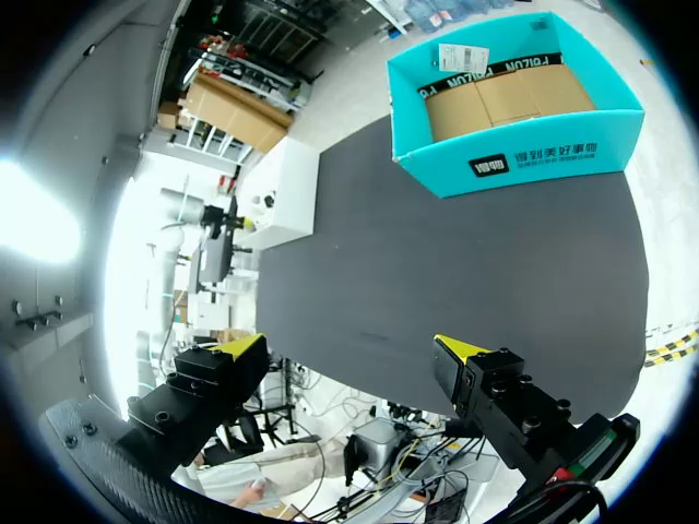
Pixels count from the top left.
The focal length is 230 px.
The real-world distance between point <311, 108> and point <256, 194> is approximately 98.6in.
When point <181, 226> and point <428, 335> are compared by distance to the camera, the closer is point <428, 335>.
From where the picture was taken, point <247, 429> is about 65.9in away.
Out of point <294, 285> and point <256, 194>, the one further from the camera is point <256, 194>.
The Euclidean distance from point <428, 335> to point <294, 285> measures 18.7in.
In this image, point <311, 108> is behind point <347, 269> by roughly 82.7in.
